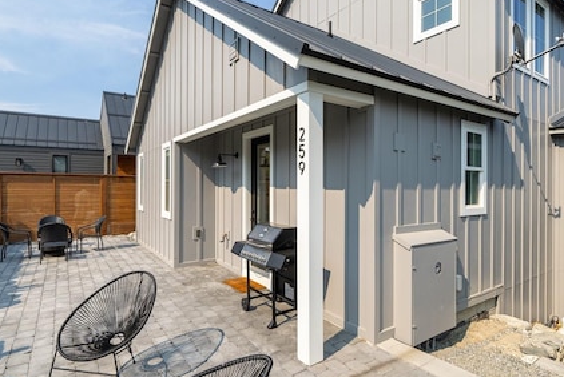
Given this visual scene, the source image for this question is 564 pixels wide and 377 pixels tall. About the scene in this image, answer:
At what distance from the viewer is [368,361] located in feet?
10.8

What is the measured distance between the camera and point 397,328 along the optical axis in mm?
3734

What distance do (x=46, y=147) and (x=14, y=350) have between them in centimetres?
1653

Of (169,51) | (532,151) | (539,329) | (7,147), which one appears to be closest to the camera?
(539,329)

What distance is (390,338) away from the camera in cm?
374

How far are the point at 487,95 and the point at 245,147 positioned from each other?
13.7 feet

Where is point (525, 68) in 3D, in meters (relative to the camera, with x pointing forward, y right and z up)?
(5.94, 4.42, 2.16)

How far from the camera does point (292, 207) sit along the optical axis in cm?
511

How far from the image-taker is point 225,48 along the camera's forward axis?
5.00 m

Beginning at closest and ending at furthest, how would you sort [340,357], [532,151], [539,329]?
[340,357]
[539,329]
[532,151]

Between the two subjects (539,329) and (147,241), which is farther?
(147,241)

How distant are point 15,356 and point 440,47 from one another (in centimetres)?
728

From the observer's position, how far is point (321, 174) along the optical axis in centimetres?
325

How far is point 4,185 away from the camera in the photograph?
1004cm

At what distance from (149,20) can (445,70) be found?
6514mm

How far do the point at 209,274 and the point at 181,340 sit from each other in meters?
2.68

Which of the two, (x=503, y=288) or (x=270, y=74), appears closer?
(x=270, y=74)

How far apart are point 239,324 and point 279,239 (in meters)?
1.17

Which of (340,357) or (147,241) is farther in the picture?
(147,241)

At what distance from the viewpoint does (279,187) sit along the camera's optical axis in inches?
212

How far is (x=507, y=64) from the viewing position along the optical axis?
555 centimetres

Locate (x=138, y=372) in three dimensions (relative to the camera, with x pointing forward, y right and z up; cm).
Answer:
(315, -131, -169)

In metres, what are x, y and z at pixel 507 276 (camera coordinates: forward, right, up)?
(5.58, 3.80, -1.47)
